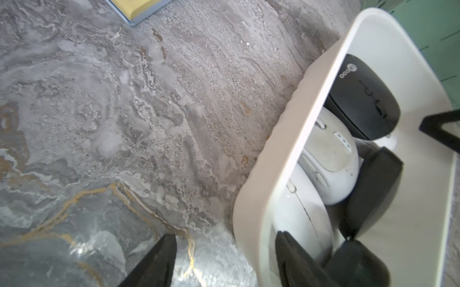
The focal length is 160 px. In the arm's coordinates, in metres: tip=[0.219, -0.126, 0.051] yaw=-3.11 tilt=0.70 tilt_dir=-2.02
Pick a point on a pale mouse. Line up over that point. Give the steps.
Pale mouse: at (303, 218)
Spot straight below the gripper: (208, 218)
Offset right in the picture: about 0.070 m
Offset up in the picture: about 0.001 m
Picture right, in the arm's axes = (cos(yaw), sin(yaw)) = (cos(-3.11), sin(-3.11)) = (-1.000, -0.032)
Picture up, in the arm's axes = (-sin(yaw), cos(yaw)) = (0.032, -1.000)
Move = offset right * picture right + offset up * picture up = 0.070 * (-1.000, -0.032) + 0.001 * (0.032, -1.000) = (-0.070, -0.003) m
New position = tip + move = (0.219, -0.126) + (-0.070, -0.003) = (0.149, -0.129) m
Distance to move = sqrt((-0.070)^2 + (-0.003)^2) = 0.070 m
Lined up before moving (within 0.02 m)? 0.070 >= 0.02, so no
